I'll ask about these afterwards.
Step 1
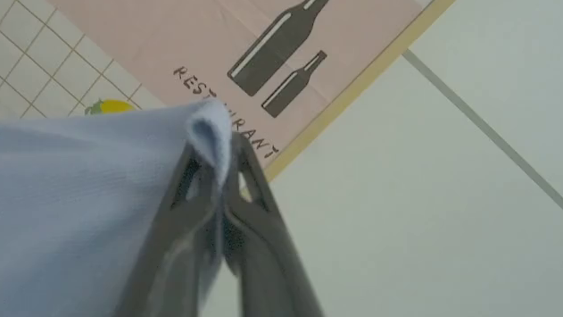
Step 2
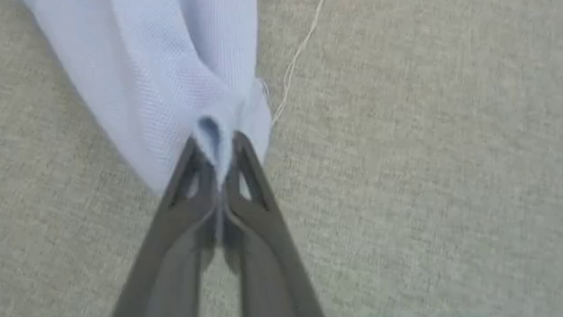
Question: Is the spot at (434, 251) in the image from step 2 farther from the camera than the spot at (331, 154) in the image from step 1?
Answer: Nope.

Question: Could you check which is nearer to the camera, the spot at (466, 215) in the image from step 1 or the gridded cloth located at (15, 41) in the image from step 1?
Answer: The gridded cloth located at (15, 41) in the image from step 1.

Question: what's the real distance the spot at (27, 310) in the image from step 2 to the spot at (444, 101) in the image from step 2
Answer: Roughly 18.8cm.

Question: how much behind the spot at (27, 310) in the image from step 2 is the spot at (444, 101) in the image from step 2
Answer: Roughly 4.2cm.

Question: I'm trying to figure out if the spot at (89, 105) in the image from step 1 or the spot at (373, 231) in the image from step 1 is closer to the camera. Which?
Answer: The spot at (89, 105) in the image from step 1.

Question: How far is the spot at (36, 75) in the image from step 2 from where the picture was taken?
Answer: Roughly 18.9cm.

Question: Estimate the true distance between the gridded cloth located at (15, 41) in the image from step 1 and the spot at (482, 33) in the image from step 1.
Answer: Roughly 69.0cm.

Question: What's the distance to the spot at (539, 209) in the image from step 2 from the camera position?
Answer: Roughly 19.0cm.

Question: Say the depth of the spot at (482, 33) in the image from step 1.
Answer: Roughly 72.6cm.

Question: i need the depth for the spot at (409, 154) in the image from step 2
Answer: Roughly 19.1cm.

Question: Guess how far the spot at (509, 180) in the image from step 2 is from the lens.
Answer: Roughly 19.2cm.

